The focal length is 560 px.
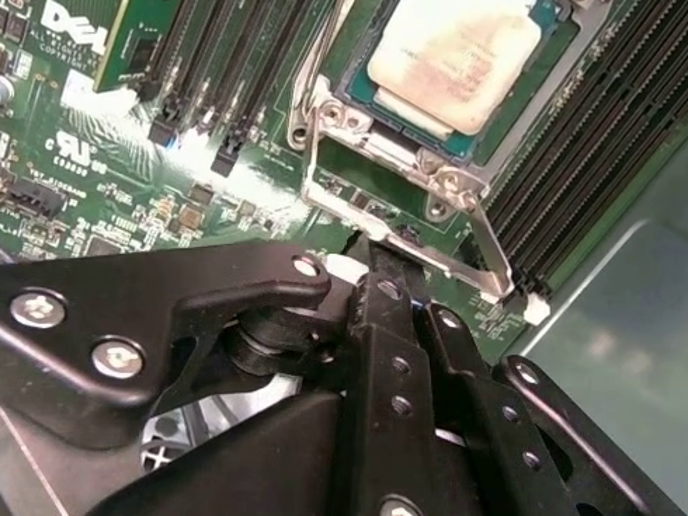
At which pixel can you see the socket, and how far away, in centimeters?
[344,98], 17.9 centimeters

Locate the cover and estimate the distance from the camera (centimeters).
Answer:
[396,160], 18.9 centimeters

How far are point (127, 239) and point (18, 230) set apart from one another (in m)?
0.038

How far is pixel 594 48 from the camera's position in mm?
179

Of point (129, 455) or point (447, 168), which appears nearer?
point (129, 455)

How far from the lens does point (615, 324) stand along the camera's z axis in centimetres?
19.1

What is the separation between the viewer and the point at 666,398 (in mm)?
160

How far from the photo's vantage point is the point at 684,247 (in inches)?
7.05

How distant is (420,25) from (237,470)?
144 millimetres

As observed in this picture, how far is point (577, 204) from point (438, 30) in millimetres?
82

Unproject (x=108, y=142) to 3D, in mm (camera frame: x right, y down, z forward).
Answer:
(-79, -39, 187)

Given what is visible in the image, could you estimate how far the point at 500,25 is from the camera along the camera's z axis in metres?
0.169

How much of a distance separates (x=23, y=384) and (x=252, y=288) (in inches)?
1.67

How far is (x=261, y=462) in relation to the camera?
6.8cm

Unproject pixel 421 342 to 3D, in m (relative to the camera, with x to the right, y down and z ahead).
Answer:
(0.017, 0.019, 0.122)

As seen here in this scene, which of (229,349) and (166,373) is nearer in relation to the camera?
(166,373)

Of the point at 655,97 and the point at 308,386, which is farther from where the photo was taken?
the point at 655,97

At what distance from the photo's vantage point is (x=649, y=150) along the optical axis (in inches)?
7.64

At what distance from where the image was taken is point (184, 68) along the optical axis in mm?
174
